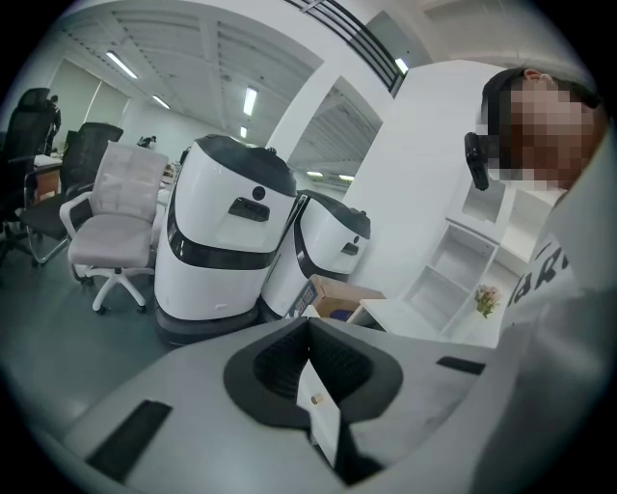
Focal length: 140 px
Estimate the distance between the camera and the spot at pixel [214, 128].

About 345.7 cm.

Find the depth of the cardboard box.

About 61.0 cm.

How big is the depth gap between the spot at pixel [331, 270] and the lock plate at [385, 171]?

I don't see any lock plate in this image.

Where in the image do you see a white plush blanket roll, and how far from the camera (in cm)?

There isn't a white plush blanket roll in this view.

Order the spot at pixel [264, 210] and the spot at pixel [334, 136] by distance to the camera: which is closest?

The spot at pixel [264, 210].

